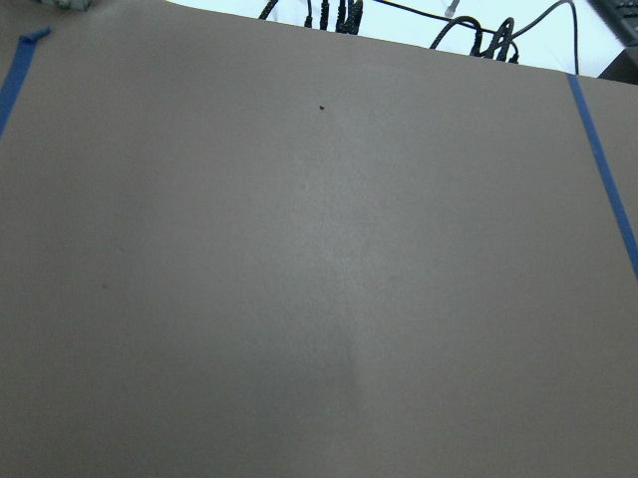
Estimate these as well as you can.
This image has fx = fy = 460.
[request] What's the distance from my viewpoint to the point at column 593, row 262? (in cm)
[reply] 30.1cm
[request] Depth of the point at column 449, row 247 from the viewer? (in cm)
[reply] 28.3cm
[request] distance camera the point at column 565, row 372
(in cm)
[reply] 26.0cm
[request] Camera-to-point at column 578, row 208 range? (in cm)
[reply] 32.1cm
